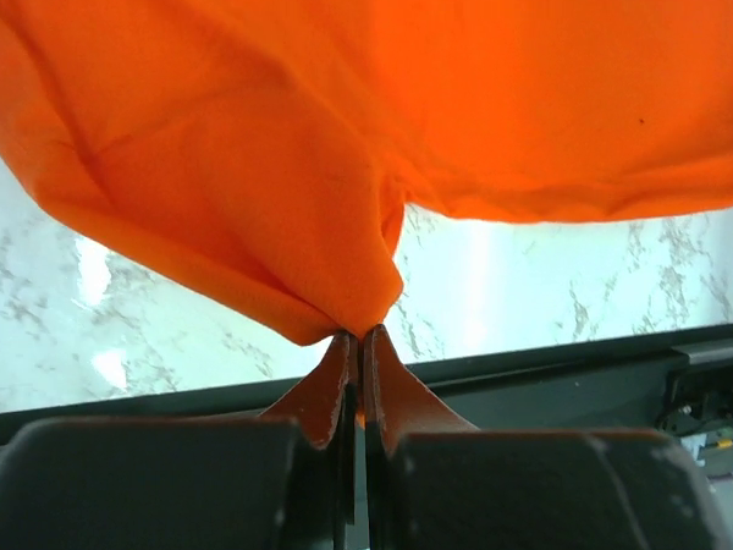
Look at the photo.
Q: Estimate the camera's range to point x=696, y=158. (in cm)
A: 36.7 cm
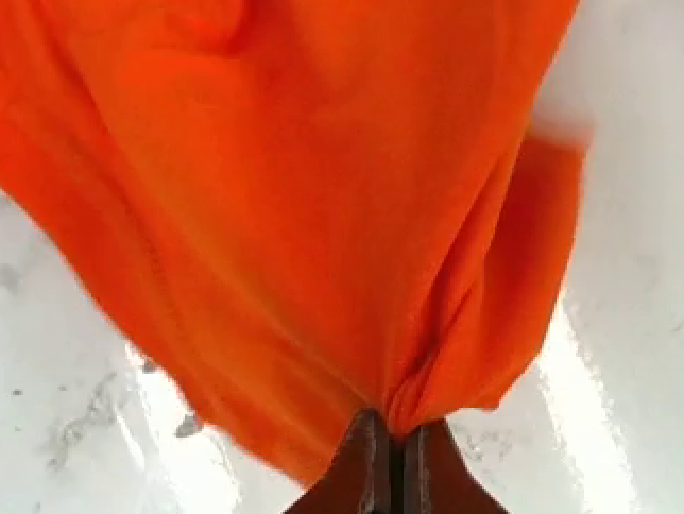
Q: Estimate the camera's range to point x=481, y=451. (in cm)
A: 28.8 cm
